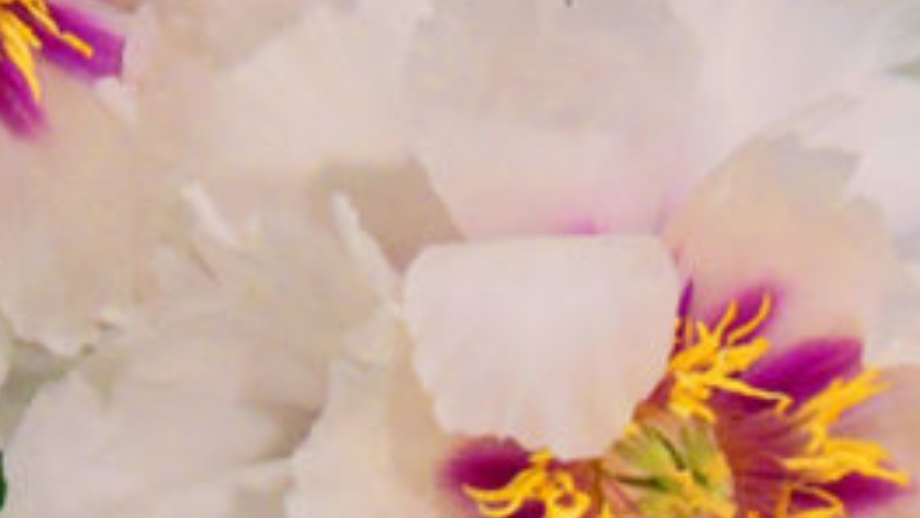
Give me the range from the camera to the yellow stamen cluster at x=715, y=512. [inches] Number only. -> 16.3
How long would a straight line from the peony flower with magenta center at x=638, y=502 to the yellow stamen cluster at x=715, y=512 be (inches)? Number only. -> 0.4
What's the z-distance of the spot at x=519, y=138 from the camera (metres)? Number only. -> 0.388
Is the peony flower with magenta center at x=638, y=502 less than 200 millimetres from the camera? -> no
